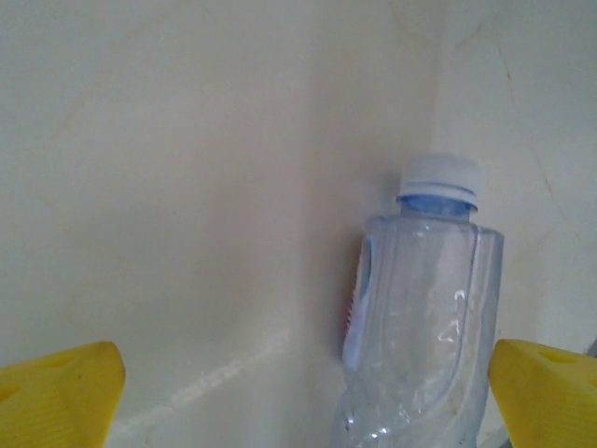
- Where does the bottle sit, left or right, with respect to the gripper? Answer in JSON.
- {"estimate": "right"}
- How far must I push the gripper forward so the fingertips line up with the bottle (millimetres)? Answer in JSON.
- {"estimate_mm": 35}
